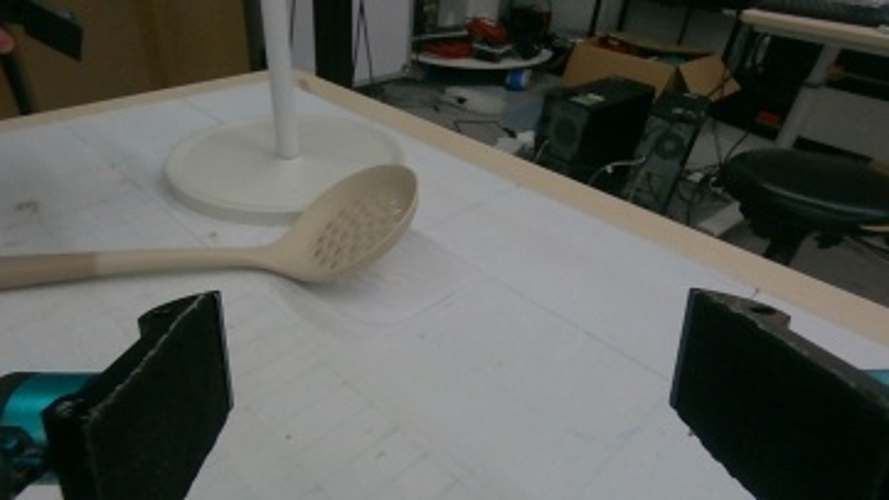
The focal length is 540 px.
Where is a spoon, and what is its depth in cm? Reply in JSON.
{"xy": [353, 225], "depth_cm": 36.2}
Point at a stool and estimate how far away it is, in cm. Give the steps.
Position in the image: (808, 193)
Endpoints: (745, 215), (879, 174)
Size in the image = sqrt((879 - 745)**2 + (215 - 174)**2) = 140 px
Actual size ~ 25.9 cm
Depth = focal length * actual size / size in the image = 540 * 25.9 / 140 = 99.9 cm
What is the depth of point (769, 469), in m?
0.078
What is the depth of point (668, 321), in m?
0.329
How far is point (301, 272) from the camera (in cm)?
34.6
